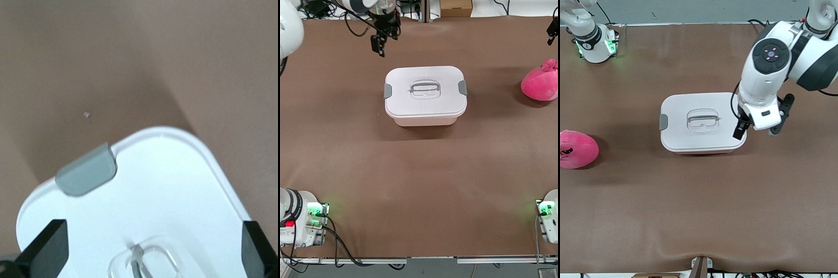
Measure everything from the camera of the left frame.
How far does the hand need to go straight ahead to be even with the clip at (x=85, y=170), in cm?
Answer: 13.1
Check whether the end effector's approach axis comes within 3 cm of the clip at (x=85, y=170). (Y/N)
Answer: N
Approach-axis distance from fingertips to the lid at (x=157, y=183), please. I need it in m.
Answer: 0.134
